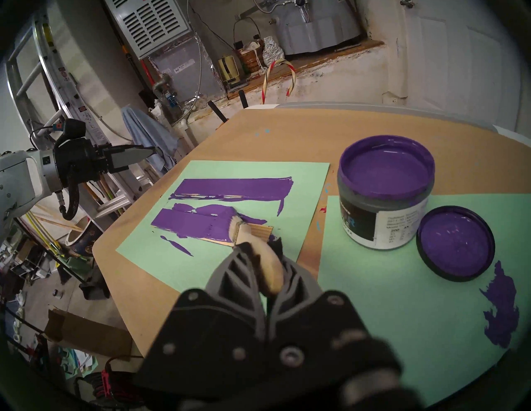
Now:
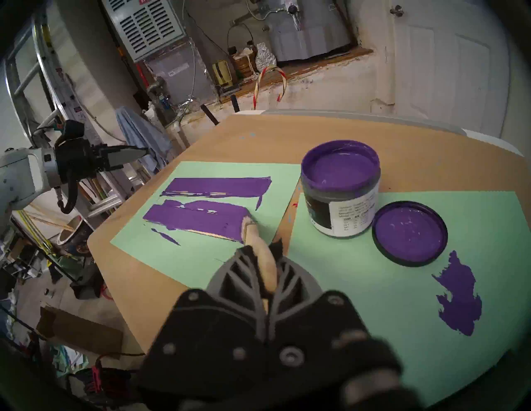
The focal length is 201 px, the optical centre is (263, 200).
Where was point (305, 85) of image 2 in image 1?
[314, 78]
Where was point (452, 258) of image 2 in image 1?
[497, 269]
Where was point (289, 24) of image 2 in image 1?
[296, 16]
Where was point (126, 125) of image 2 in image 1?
[132, 124]
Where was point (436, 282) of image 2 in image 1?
[483, 297]
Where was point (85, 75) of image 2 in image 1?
[89, 73]
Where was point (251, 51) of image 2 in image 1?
[258, 45]
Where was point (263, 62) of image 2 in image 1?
[270, 56]
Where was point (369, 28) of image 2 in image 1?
[378, 20]
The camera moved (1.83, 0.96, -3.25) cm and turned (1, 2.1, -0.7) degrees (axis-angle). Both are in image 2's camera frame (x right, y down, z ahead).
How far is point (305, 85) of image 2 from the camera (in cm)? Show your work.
In image 1: (314, 78)
Lens distortion: too large to triangulate
Depth ≈ 131.0 cm
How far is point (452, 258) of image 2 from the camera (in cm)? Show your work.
In image 1: (497, 269)
Lens distortion: too large to triangulate
Depth ≈ 15.7 cm
